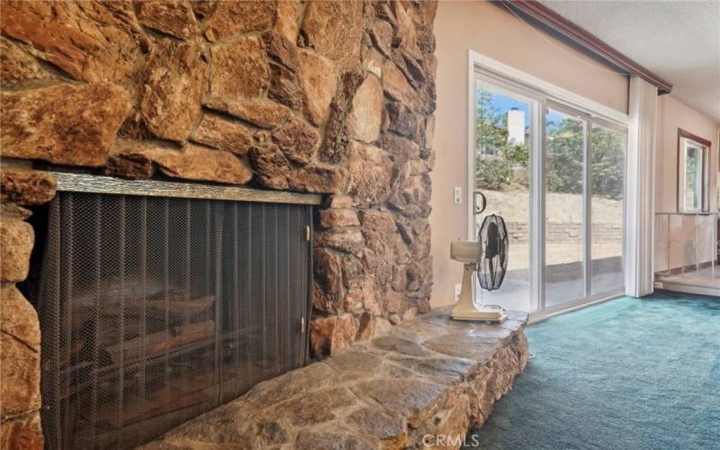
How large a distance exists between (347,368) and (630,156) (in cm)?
454

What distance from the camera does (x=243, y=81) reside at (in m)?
1.35

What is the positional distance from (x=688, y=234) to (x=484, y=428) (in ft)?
19.6

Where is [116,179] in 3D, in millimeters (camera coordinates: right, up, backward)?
(-663, 124, -1093)

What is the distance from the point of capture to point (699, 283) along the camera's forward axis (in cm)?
472

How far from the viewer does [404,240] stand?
7.46 feet

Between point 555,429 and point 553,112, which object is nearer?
point 555,429

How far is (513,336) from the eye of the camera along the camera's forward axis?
2.19 m

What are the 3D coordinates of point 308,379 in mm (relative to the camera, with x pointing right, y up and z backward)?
(-203, -605, -1573)

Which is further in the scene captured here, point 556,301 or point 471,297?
point 556,301

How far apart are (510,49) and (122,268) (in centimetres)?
315

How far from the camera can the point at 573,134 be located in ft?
13.1

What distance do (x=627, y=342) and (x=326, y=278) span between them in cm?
246

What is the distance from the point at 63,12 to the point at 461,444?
1.89 m

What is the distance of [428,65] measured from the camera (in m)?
2.43

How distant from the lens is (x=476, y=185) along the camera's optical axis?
9.98ft

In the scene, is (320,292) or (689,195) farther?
(689,195)

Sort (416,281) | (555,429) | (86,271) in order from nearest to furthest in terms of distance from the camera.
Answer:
(86,271) < (555,429) < (416,281)

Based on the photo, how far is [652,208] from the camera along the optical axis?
4746 mm

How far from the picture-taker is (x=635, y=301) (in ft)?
14.4

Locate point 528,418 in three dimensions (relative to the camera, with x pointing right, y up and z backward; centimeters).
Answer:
(77, -89, -183)

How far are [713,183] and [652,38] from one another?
14.3 feet

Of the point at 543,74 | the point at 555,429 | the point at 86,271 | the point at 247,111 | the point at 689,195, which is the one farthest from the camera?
the point at 689,195
